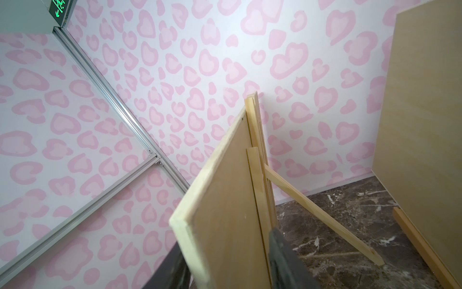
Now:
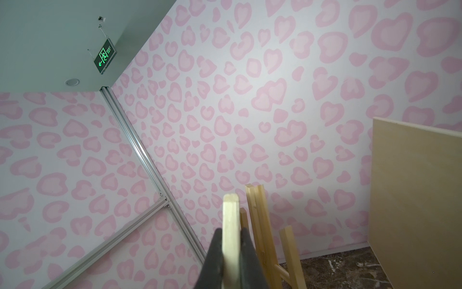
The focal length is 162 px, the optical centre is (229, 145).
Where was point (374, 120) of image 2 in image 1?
[396, 17]
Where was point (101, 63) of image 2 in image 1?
[58, 13]
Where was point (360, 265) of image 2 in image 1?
[361, 194]
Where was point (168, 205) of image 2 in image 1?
[160, 162]
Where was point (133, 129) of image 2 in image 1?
[106, 81]
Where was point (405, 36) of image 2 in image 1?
out of view
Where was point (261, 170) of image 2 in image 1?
hidden
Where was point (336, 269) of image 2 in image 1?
[335, 202]
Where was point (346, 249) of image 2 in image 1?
[346, 182]
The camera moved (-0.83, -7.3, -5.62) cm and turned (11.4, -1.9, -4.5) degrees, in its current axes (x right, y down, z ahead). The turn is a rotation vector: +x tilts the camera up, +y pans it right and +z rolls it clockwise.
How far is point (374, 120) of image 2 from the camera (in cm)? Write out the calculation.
Same point in image 1: (396, 17)
Lens distortion: small, but non-square pixels can throw off triangulation
Estimated depth ≈ 34.9 cm
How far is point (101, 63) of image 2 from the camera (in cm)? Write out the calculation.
Same point in image 1: (58, 13)
Lens distortion: small, but non-square pixels can throw off triangulation
Estimated depth ≈ 167.8 cm
